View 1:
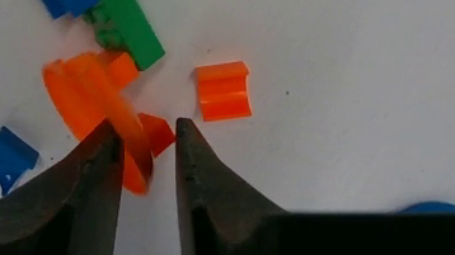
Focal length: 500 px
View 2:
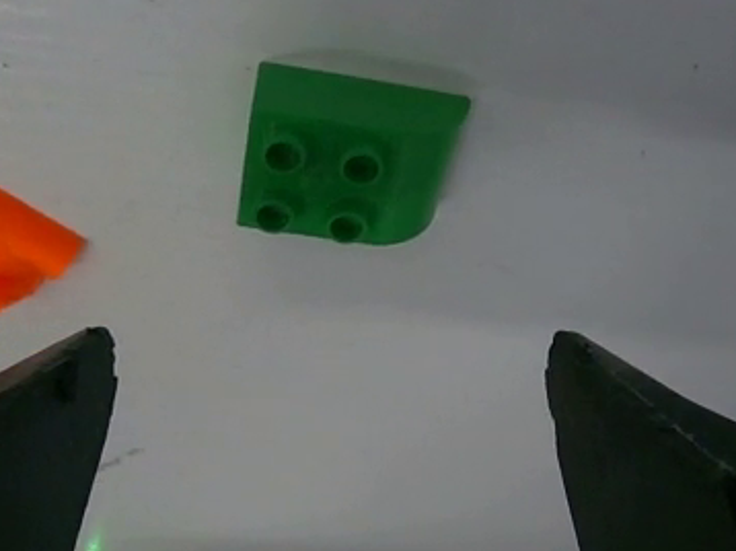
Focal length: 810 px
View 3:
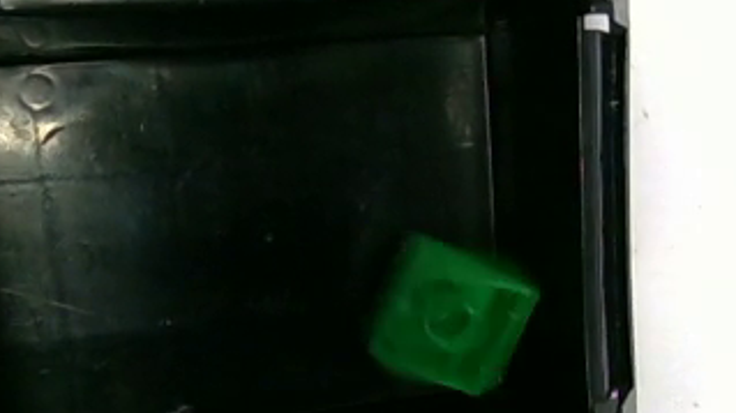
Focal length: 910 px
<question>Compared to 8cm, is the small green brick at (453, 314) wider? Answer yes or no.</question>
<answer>no</answer>
